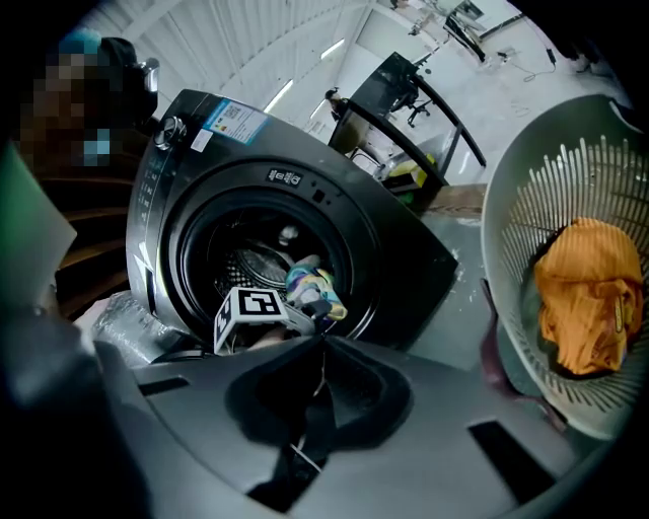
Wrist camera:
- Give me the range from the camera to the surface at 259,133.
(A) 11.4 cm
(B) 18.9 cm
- (B) 18.9 cm
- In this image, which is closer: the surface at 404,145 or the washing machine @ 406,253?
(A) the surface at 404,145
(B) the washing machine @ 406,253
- (B) the washing machine @ 406,253
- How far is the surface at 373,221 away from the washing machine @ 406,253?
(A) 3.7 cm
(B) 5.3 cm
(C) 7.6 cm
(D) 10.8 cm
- (D) 10.8 cm
